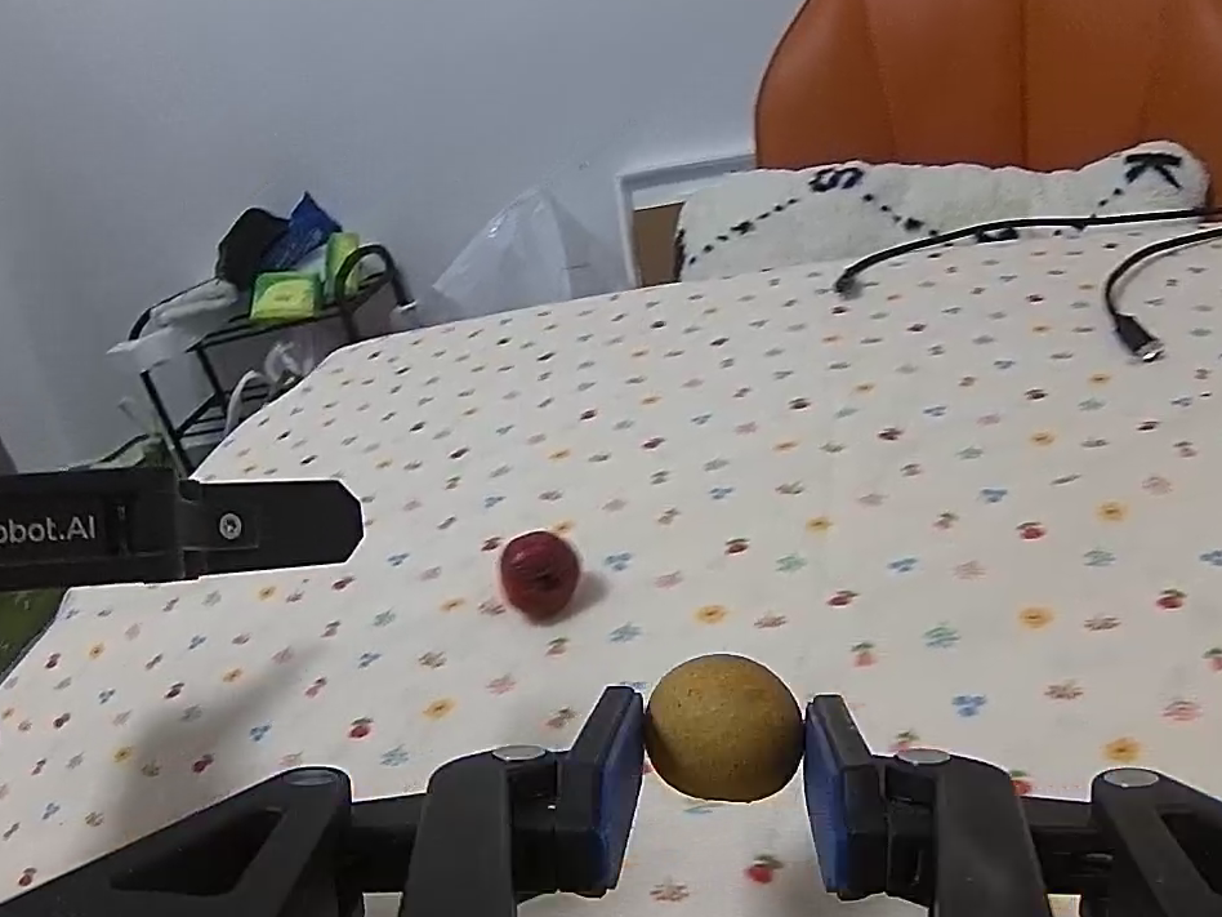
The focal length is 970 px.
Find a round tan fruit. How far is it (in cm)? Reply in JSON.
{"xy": [723, 728], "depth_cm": 12.9}
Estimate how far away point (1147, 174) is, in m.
0.671
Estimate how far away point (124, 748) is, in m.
0.263
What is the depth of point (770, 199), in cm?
82.2
